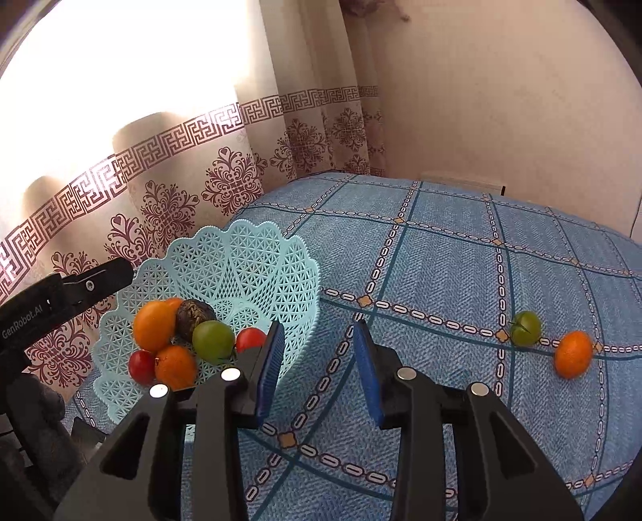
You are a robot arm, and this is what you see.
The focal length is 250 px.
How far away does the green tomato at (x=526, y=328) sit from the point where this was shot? 13.5 centimeters
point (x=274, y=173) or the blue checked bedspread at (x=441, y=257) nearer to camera the blue checked bedspread at (x=441, y=257)
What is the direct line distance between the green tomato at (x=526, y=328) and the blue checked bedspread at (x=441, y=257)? 11.7 centimeters
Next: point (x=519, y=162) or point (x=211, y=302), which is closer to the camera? point (x=211, y=302)
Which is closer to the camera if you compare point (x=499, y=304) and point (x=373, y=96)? point (x=499, y=304)
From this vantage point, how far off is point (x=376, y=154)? 101.8 centimeters
